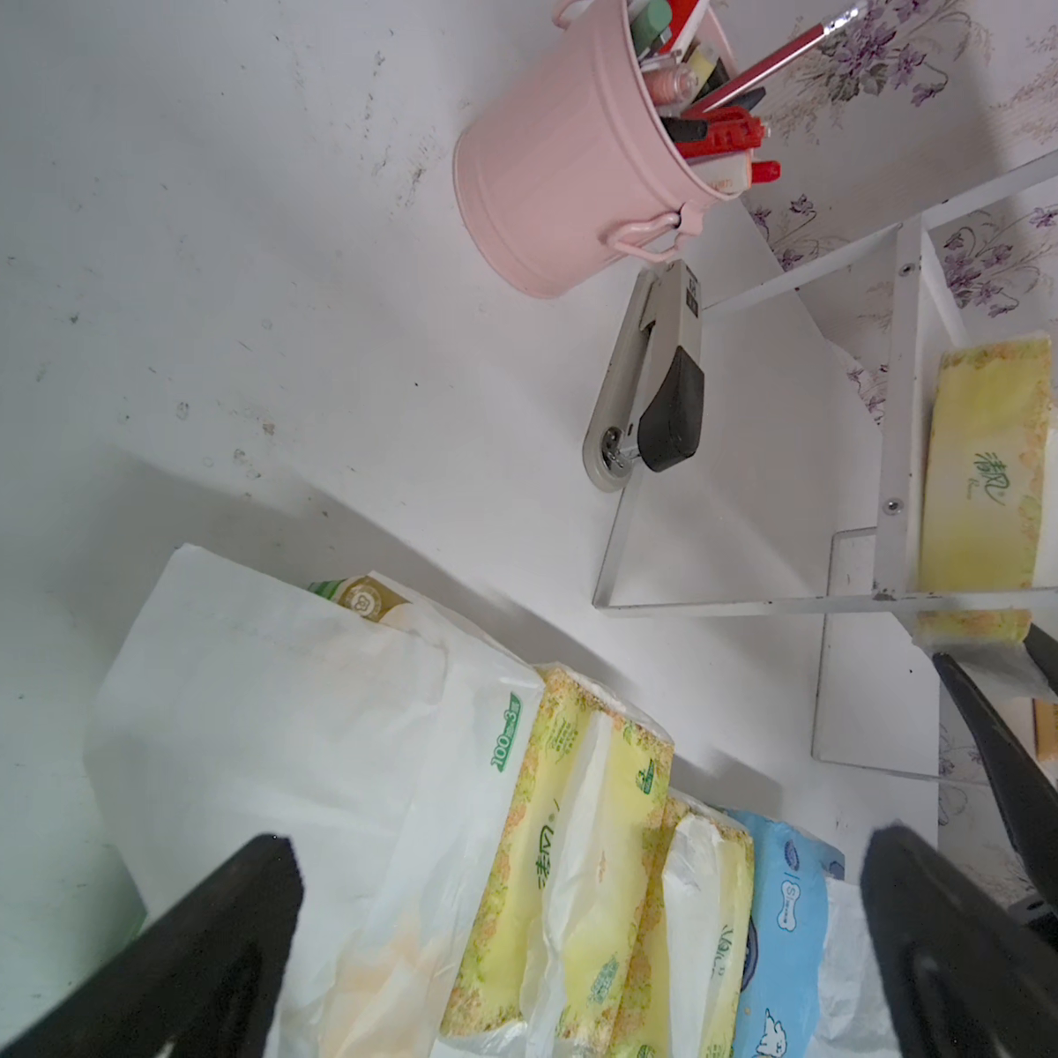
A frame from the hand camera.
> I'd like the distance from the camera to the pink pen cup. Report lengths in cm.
25.8
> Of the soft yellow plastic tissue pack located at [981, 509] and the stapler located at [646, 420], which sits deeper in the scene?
stapler
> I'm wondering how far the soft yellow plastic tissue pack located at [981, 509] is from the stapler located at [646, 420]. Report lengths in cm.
15.9
